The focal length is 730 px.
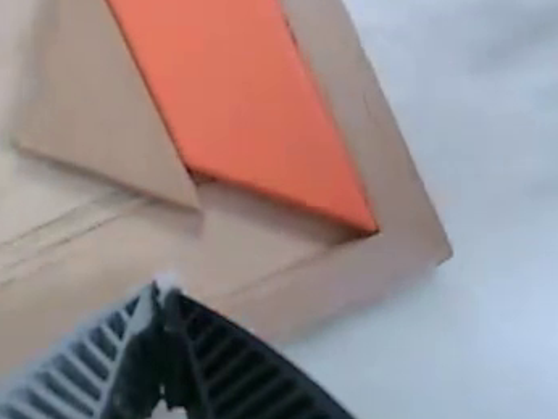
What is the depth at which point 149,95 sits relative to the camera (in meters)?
0.12

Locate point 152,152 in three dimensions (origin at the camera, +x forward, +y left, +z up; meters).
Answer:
(0.125, 0.022, 0.010)

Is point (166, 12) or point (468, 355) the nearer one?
point (166, 12)

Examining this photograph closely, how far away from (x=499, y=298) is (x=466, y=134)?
31mm

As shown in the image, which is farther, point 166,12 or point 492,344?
point 492,344

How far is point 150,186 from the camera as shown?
0.415 feet

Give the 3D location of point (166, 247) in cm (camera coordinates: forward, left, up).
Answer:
(12.9, 2.0, -0.7)

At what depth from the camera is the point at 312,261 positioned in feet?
0.42

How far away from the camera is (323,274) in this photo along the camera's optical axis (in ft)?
0.42

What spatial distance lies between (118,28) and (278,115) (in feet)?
0.10

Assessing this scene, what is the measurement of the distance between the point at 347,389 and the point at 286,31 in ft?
0.22

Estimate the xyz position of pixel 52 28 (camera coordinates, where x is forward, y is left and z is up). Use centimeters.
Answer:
(12.1, 3.9, 3.1)

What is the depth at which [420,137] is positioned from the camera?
13.3 centimetres

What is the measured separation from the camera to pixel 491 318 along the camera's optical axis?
0.458ft

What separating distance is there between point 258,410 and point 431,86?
0.07 meters

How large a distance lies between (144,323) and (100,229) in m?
0.02

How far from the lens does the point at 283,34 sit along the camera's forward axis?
121 millimetres

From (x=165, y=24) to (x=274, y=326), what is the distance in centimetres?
5.5

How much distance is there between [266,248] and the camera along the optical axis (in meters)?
0.13

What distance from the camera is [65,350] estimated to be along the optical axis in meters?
0.10
